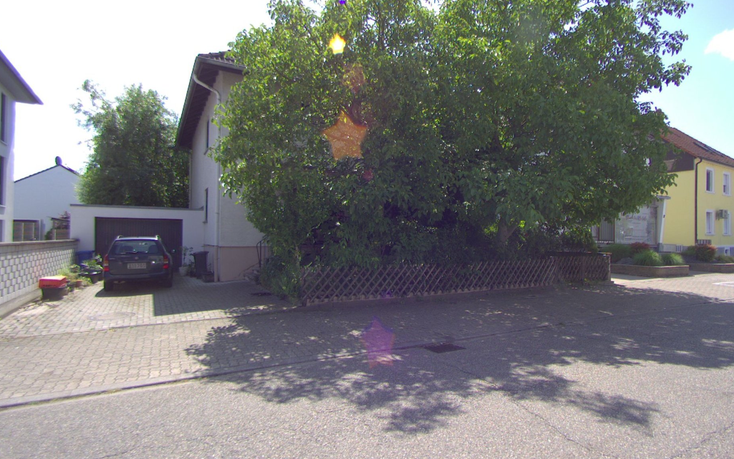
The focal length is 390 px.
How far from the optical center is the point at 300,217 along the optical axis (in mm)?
8400

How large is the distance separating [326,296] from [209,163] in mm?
8248

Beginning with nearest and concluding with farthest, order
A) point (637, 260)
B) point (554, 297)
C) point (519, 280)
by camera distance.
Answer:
point (554, 297) < point (519, 280) < point (637, 260)

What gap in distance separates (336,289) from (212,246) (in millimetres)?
5744

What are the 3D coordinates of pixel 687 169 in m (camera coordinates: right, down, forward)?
(23.18, -4.15, 28.00)

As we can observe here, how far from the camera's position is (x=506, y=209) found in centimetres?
860

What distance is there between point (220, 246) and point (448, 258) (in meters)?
7.17

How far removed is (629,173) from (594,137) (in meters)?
1.83

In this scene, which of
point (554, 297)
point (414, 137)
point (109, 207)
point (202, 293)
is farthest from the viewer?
point (109, 207)

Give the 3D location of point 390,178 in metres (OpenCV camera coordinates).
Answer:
(0.51, -1.06, 8.47)

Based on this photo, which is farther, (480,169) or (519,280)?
(519,280)

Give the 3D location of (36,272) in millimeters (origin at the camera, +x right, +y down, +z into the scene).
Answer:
(-7663, 966, 9323)

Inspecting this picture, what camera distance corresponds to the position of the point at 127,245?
39.3 feet

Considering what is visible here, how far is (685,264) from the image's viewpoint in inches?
743

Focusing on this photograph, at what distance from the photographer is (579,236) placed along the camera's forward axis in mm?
14082

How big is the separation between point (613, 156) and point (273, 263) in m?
8.26

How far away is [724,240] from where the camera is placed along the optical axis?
3118 centimetres

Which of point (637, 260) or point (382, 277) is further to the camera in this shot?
point (637, 260)

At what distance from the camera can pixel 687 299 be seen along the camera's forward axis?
996 centimetres

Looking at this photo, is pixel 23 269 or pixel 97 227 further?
pixel 97 227

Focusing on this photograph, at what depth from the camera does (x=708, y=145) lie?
35186 millimetres

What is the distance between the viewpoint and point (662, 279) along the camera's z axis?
1386 centimetres

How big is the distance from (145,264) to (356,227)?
6146 millimetres
